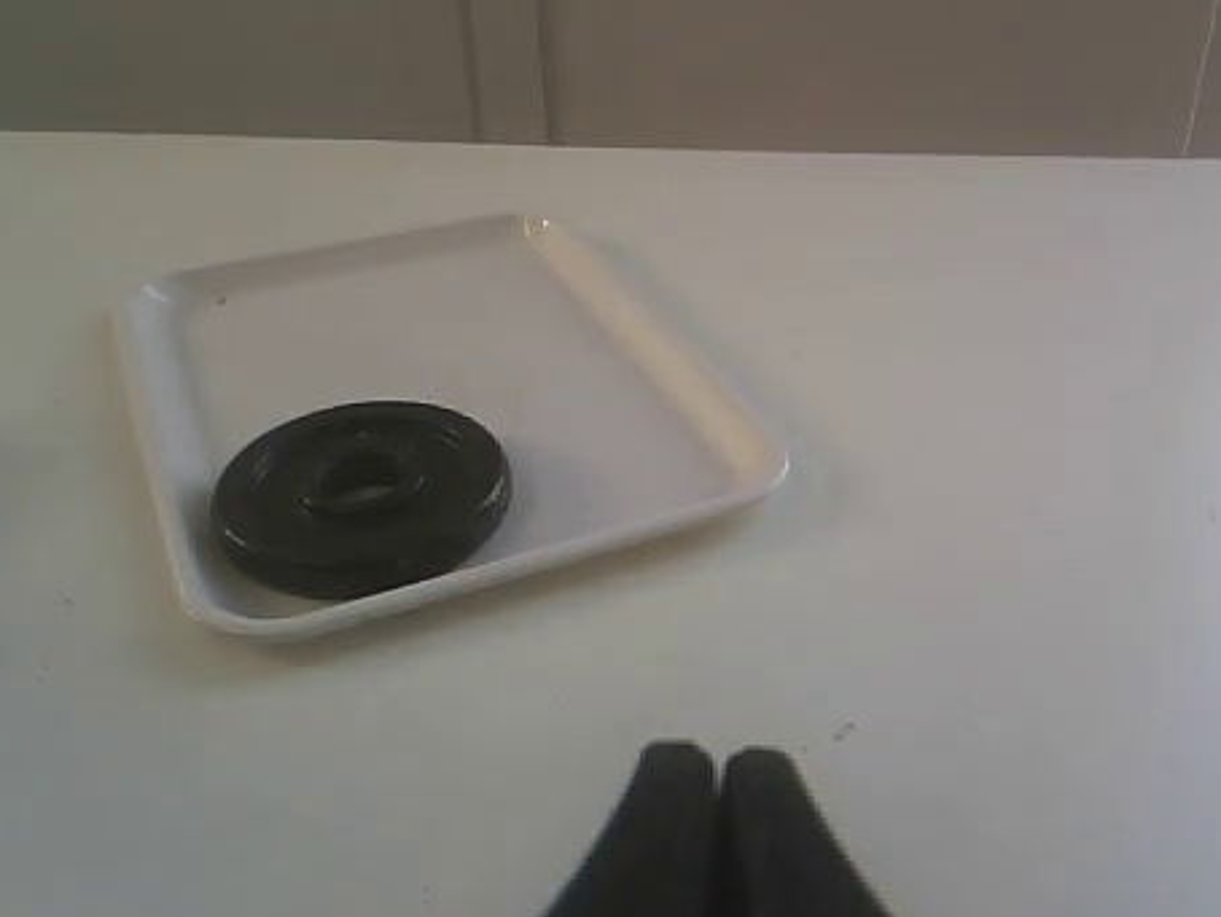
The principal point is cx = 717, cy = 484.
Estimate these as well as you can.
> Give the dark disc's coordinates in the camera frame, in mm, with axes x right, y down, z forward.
[-115, 6, 424]
